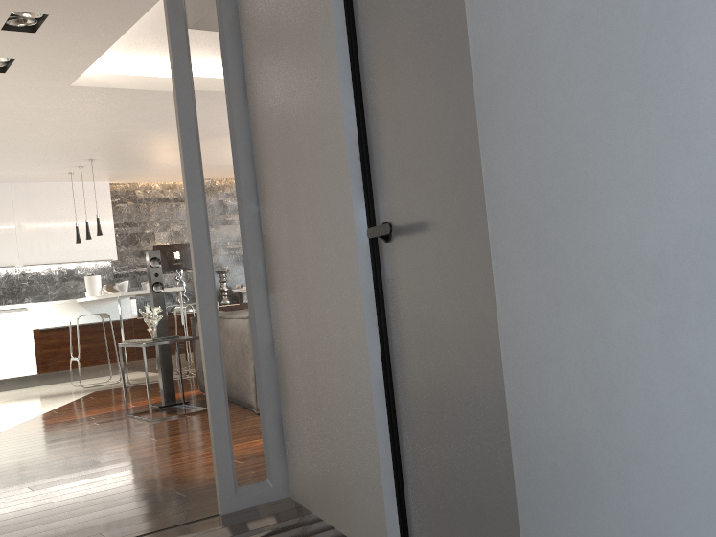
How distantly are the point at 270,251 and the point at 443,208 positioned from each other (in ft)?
4.78

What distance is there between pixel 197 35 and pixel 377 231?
5.08ft

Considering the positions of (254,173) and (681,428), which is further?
(254,173)

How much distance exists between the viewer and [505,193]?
1299mm

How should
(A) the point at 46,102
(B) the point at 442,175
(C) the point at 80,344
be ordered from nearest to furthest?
(B) the point at 442,175 → (A) the point at 46,102 → (C) the point at 80,344

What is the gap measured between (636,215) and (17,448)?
5.60 metres

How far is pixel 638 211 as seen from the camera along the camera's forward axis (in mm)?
1002

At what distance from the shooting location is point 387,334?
246cm

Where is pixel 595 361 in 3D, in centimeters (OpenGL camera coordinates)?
(32, -13, -111)

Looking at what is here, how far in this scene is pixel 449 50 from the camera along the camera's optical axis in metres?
1.94

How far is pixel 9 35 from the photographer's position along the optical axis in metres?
5.40

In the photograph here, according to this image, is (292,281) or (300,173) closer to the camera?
(300,173)

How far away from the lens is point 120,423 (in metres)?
6.47

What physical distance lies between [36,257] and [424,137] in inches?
394

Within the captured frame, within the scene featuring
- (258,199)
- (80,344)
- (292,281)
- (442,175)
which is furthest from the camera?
(80,344)

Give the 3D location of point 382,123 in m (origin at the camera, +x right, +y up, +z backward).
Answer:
(0.07, 0.40, -2.35)

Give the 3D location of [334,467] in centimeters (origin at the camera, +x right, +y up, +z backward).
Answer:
(-7, -67, -288)

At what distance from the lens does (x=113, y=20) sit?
523cm

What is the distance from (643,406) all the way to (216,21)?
9.42ft

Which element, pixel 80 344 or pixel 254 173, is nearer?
pixel 254 173

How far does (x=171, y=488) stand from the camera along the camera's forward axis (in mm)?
3964

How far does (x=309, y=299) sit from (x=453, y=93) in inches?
47.8

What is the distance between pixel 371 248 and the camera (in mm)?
2472
